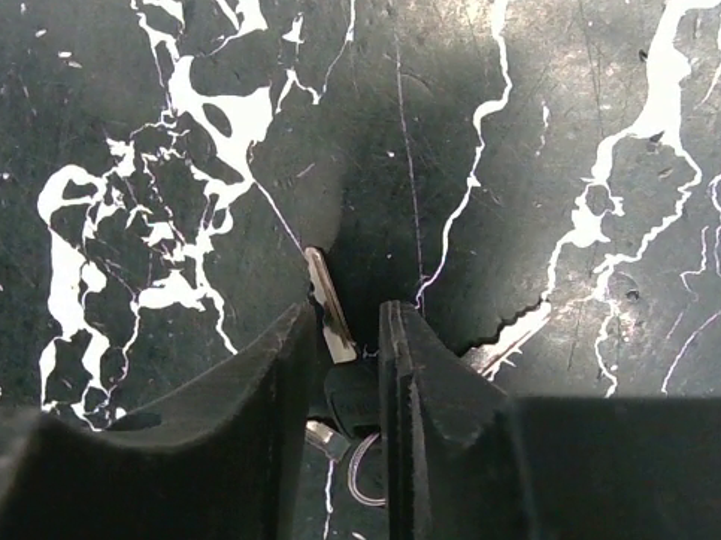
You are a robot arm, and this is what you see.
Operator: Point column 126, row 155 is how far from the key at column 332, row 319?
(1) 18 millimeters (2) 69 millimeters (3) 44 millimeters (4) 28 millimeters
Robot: (2) 69 millimeters
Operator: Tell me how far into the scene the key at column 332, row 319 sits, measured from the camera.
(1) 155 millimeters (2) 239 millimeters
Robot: (1) 155 millimeters
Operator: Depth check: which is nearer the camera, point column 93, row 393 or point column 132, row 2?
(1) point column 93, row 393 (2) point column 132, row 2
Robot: (2) point column 132, row 2
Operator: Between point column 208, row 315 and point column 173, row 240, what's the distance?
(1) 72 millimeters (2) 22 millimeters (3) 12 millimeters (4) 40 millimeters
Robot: (2) 22 millimeters
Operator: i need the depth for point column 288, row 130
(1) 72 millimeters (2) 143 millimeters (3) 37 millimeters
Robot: (2) 143 millimeters
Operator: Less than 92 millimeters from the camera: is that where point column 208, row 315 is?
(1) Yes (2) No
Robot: (2) No
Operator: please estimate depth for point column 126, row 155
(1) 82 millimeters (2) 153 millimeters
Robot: (2) 153 millimeters
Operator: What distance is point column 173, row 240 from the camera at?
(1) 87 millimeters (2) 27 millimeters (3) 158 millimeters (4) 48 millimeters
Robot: (3) 158 millimeters
